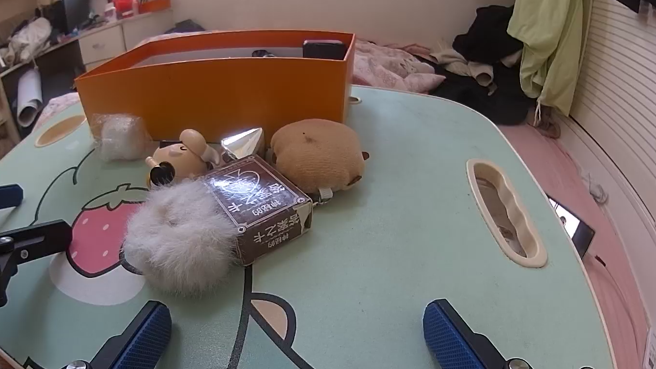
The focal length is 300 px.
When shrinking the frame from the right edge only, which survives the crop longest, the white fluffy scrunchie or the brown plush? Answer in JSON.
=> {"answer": "the white fluffy scrunchie"}
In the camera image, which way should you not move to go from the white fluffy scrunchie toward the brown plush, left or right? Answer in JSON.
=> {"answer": "left"}
